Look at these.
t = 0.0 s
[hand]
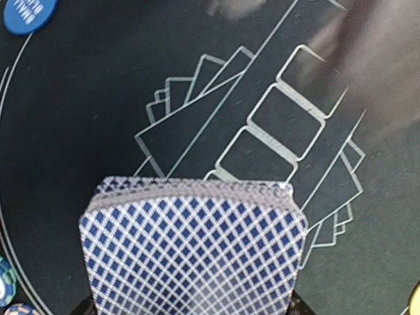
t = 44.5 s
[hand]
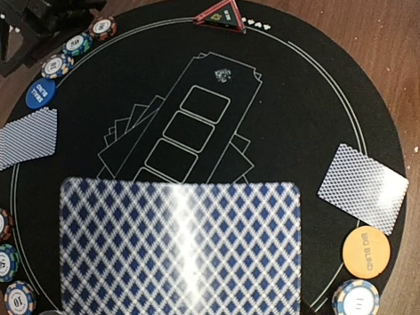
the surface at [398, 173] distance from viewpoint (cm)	26
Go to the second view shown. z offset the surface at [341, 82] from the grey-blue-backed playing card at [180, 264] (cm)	24
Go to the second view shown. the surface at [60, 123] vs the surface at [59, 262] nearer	surface at [59, 262]
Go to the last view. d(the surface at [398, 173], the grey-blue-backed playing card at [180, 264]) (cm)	28
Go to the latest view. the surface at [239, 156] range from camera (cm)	29
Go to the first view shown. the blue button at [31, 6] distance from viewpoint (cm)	18
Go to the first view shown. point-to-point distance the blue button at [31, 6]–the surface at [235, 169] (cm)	20
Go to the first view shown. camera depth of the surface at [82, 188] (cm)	19
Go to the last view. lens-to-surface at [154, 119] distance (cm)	31
